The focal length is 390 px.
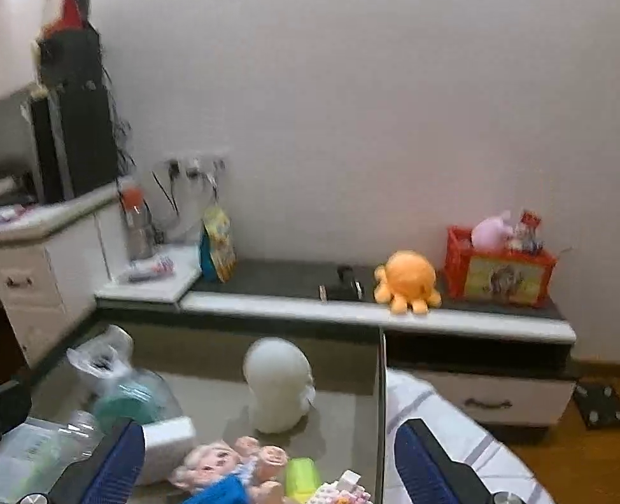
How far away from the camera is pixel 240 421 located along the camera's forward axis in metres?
0.279

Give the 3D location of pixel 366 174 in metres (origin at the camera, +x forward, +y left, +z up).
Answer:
(1.230, -0.182, 0.249)

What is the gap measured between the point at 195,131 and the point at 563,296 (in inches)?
56.77

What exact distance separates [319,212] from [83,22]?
41.20 inches

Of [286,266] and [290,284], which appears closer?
[290,284]

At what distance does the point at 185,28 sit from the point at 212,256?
78.7 cm

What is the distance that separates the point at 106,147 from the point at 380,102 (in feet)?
2.945

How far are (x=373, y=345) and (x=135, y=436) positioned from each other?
239mm

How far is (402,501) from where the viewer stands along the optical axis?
0.690 ft

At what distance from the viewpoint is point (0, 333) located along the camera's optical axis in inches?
63.22

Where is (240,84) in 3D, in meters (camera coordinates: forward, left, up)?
(1.175, 0.205, 0.548)

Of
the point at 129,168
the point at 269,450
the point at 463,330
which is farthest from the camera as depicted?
the point at 129,168

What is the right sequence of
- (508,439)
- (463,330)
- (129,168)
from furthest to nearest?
(129,168) > (508,439) > (463,330)

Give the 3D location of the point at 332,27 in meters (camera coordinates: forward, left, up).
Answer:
(1.074, -0.087, 0.702)

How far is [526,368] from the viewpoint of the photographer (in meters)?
0.958

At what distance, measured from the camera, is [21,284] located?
3.018 ft

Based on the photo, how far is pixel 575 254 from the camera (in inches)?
47.24

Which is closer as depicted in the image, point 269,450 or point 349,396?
point 269,450

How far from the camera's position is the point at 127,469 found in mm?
88

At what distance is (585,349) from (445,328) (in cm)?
89.2

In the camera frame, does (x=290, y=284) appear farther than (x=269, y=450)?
Yes

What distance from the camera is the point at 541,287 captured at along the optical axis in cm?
104.4

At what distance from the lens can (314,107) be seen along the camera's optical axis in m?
1.177
